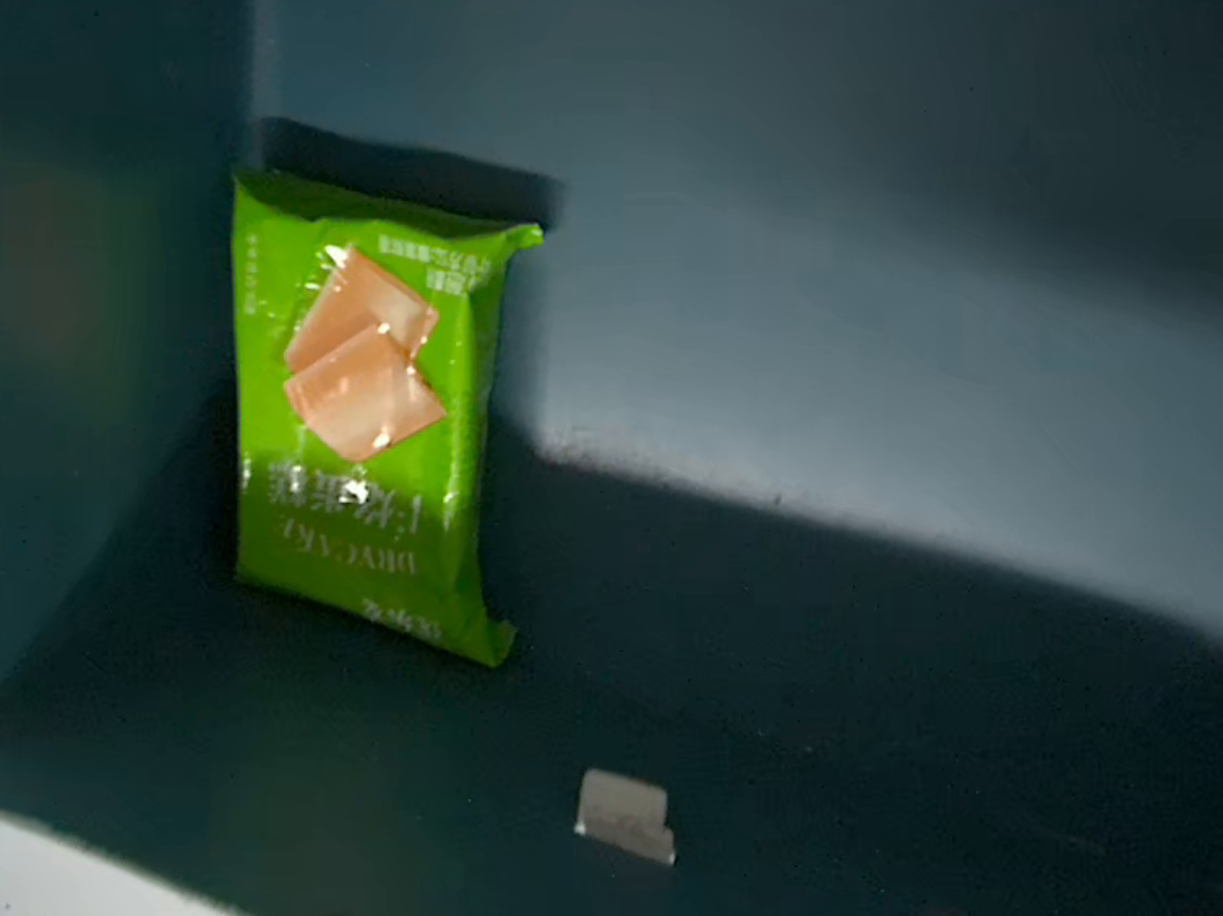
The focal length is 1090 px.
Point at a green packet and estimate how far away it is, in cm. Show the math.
Pixel: (369, 282)
Endpoints: (358, 613), (389, 199)
Span in pixels = √((389 − 358)² + (613 − 199)²) = 415 px
Actual span ≈ 6.9 cm
Depth = focal length × actual span / span in pixels = 1090 × 6.9 / 415 = 18.1 cm
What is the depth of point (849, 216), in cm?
17.1
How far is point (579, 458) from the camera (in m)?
0.19
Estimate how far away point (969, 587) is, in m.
0.18
